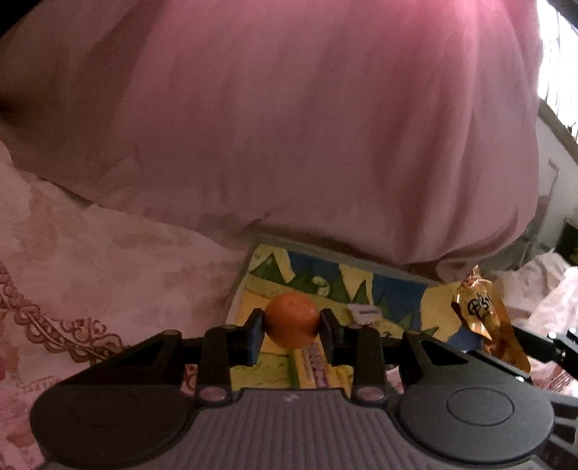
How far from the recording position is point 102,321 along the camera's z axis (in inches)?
6.83

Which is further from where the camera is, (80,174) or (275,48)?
(80,174)

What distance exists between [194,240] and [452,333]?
388mm

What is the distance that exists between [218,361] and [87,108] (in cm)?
60.7

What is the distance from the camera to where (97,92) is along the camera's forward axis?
1.197ft

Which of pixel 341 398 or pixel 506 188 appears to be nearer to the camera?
pixel 341 398

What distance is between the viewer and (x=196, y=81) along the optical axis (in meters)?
0.38

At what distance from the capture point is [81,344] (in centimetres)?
15.7

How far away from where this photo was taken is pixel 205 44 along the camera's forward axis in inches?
13.29

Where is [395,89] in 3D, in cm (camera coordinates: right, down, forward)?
(18.0, -28.1, 38.1)

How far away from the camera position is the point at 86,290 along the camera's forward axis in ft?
0.68

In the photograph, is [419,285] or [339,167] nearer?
[419,285]

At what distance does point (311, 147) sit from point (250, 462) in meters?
0.47

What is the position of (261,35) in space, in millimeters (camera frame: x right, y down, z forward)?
(-54, -370, 349)

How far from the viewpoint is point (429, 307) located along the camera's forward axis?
37.2 cm

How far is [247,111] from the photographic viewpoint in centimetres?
42.3

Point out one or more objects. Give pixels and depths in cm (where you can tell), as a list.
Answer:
- bright window (556,54)
- pink patterned bedsheet (72,271): 22.7 cm
- big pink quilt (289,127): 44.1 cm

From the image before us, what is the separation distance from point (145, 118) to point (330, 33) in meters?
0.38
